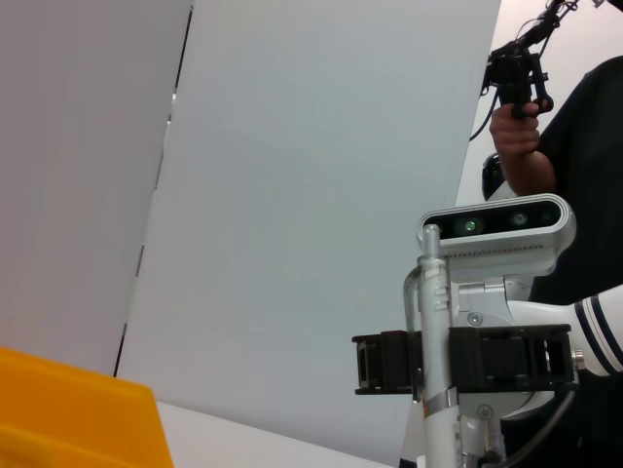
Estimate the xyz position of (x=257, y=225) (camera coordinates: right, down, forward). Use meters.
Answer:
(-0.065, -0.015, 0.806)

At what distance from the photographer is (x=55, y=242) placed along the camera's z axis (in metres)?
0.63

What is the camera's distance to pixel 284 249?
803 mm

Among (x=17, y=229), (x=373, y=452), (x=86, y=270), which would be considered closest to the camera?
(x=17, y=229)

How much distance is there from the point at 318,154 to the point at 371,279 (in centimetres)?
18.1

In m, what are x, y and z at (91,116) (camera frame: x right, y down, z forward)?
(-0.227, -0.127, 0.633)

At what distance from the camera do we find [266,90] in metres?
0.80

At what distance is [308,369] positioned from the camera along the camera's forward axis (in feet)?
2.63

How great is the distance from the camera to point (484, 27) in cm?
76.8

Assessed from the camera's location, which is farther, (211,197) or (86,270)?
(211,197)

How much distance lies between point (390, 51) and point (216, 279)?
1.256 ft

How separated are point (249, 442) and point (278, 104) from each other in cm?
43.6

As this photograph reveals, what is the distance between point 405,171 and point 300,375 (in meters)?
0.31

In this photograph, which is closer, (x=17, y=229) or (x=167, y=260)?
(x=17, y=229)

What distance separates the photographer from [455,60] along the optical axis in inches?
30.41

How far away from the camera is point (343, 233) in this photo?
0.79 m

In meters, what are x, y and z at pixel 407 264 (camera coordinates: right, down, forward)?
(0.135, 0.037, 0.785)

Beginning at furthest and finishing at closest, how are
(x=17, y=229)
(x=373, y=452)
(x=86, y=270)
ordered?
(x=373, y=452), (x=86, y=270), (x=17, y=229)

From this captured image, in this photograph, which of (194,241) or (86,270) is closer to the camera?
(86,270)

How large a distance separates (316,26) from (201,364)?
0.48 metres

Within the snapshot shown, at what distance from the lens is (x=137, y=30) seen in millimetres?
682

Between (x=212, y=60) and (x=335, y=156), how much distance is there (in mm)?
209

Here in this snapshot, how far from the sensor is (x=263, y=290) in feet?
2.65
